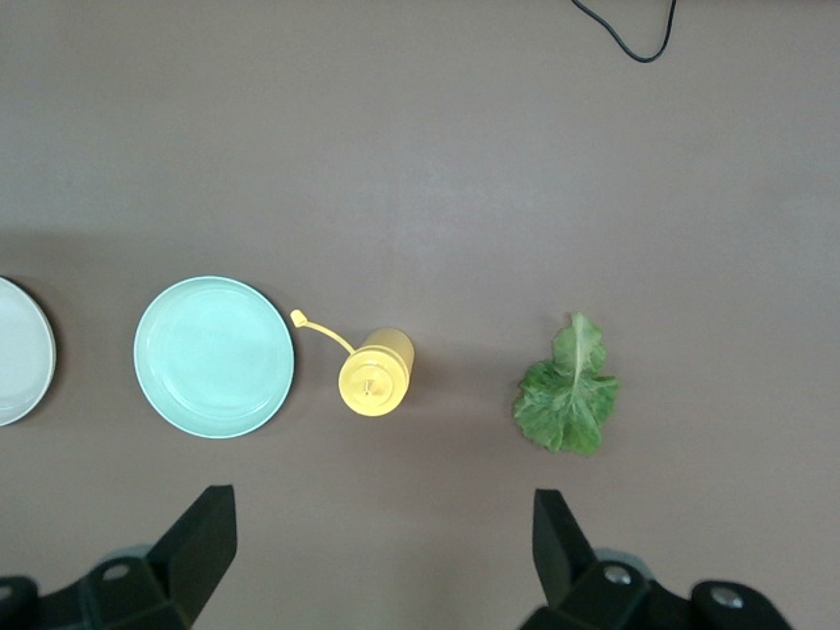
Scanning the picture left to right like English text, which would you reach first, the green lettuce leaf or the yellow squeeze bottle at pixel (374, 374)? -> The yellow squeeze bottle
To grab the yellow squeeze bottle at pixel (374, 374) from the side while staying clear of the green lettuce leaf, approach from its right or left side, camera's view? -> Left
